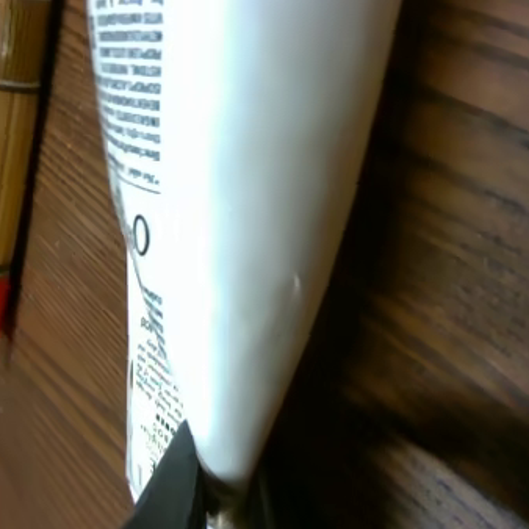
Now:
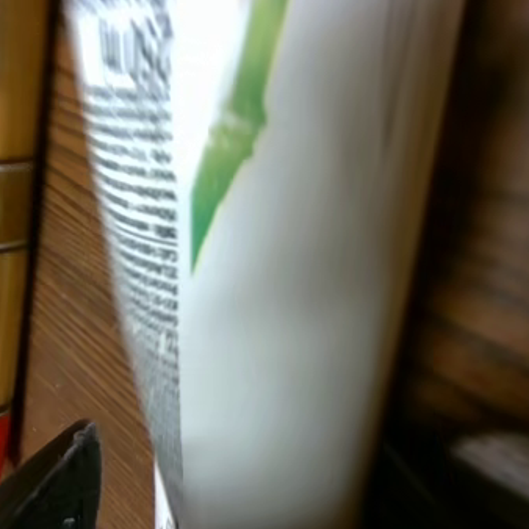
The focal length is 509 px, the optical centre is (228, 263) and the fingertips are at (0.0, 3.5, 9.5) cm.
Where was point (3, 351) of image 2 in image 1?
[6, 208]
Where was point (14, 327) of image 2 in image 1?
[19, 184]
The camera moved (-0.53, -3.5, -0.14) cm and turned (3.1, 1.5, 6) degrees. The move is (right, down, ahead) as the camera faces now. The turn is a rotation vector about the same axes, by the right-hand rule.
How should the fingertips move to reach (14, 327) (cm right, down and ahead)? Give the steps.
In image 1: (19, 184)
Lens distortion: small
Corrected for the turn = (19, 184) rotated by (-3.1, -1.5, -6) degrees = (-1, 234)
Shift in y = 234 - 327 = -93 px
Pixels from centre = 234 - 263 = -29 px
Depth = (focal length × move down - pixels from centre × move ahead) / shift = (509 × (-3.5) - (-29) × (-0.14)) / (-93) = (-1781.5 - 4.06) / (-93) = -1785.56 / (-93) = 19.2 cm
Right of the camera = (x - centre x) × depth / focal length = (14 - 228) × 19.2 / 509 = -8.1 cm
Down from the camera = (y - centre y) × depth / focal length = (327 - 263) × 19.2 / 509 = 2.4 cm
Offset = (right, down, depth) - fingertips = (-8.1, 2.4, 19.2) - (0.0, 3.5, 9.5) = (-8.1, -1.1, 9.7) cm
Between the fingers? no
